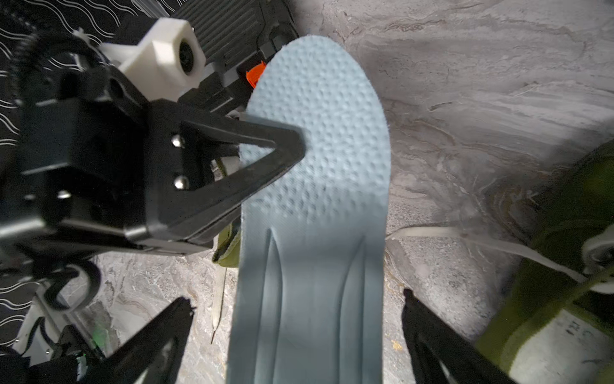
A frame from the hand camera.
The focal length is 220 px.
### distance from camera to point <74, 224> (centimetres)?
It's 7.8 cm away.

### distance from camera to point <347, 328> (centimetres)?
It's 9.8 cm away.

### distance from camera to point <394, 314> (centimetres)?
It's 22.0 cm away.

